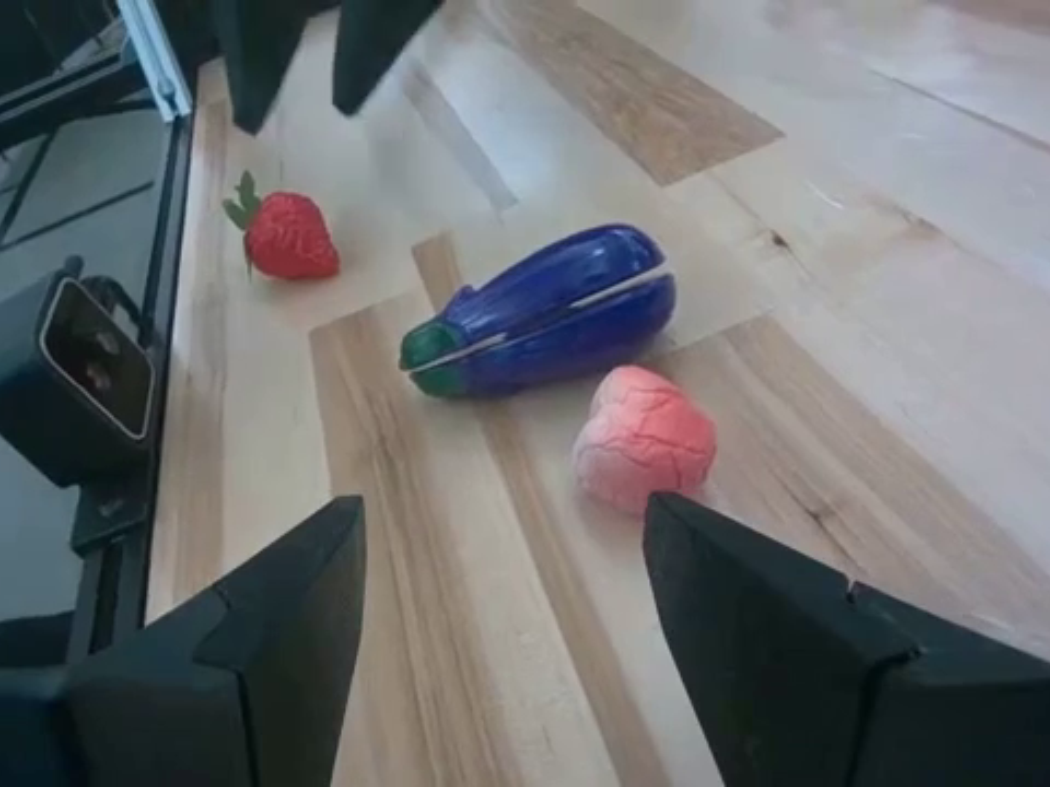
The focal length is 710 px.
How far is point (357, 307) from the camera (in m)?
0.247
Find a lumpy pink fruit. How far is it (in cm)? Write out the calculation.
Pixel: (644, 447)
Edge pixels: (614, 506), (675, 385)
Size in the image = sqrt((675 - 614)^2 + (506 - 385)^2) = 136 px
Real size: about 2.8 cm
Distance = focal length * real size / size in the image = 710 * 2.8 / 136 = 14.6 cm
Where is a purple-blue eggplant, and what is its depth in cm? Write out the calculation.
Pixel: (565, 315)
Edge pixels: (410, 374), (662, 273)
Size in the image = sqrt((662 - 410)^2 + (374 - 273)^2) = 271 px
Real size: about 6.9 cm
Distance = focal length * real size / size in the image = 710 * 6.9 / 271 = 18.1 cm
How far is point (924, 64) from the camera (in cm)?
24.2
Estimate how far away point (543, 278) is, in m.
0.178
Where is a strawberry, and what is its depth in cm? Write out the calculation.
Pixel: (289, 248)
Edge pixels: (245, 242), (318, 211)
Size in the image = sqrt((318 - 245)^2 + (242 - 211)^2) = 79 px
Real size: about 2.9 cm
Distance = focal length * real size / size in the image = 710 * 2.9 / 79 = 26.1 cm
